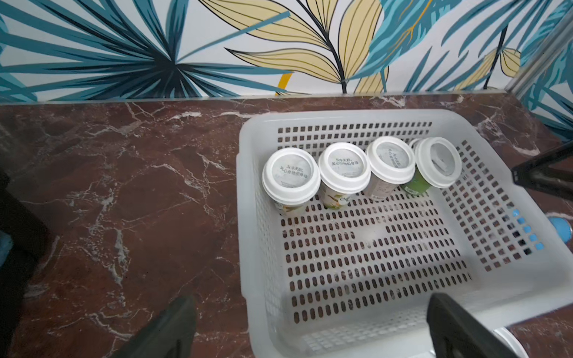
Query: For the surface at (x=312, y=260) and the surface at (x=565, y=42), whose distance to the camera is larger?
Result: The surface at (x=565, y=42)
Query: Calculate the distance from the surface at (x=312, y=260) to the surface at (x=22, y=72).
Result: Approximately 54.1 cm
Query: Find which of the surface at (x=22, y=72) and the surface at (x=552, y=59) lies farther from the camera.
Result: The surface at (x=552, y=59)
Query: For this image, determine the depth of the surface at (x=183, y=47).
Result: Approximately 44.5 cm
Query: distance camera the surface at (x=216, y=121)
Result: Approximately 46.2 cm
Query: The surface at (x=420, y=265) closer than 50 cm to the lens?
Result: Yes
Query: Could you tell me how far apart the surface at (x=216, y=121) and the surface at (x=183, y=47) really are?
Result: Approximately 13.1 cm
